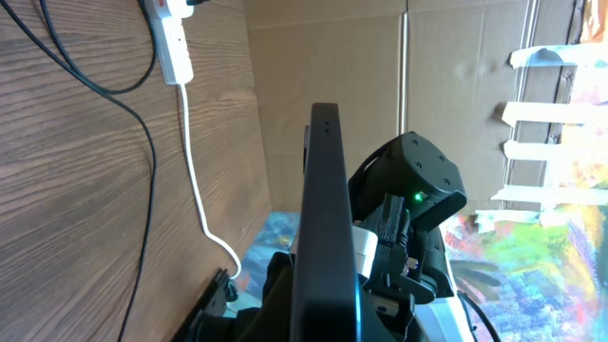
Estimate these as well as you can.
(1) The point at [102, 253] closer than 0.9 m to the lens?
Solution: Yes.
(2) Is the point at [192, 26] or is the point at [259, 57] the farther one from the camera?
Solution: The point at [259, 57].
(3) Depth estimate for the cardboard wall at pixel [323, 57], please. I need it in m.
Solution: 0.884 m.
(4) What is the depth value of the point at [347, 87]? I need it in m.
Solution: 0.903 m.
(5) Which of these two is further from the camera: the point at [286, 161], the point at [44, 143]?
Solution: The point at [286, 161].
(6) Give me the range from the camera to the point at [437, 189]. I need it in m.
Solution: 0.226 m.
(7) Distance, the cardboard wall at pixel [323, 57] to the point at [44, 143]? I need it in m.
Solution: 0.714 m.
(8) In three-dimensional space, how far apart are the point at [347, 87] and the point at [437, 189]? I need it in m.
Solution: 0.725 m.
